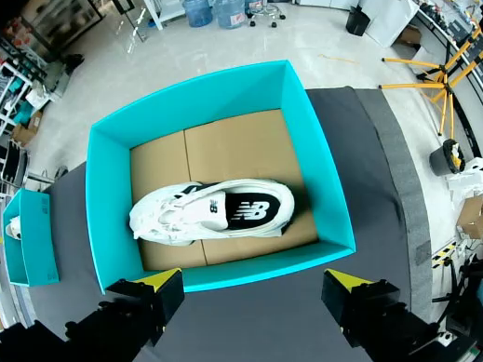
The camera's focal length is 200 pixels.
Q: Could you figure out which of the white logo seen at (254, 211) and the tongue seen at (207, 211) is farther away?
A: The white logo is deeper.
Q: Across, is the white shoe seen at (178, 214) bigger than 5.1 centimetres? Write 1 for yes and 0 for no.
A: 1
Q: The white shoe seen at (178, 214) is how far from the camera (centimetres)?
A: Depth: 27.1 centimetres.
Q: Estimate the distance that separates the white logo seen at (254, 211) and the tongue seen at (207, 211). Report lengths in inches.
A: I get 3.1 inches.
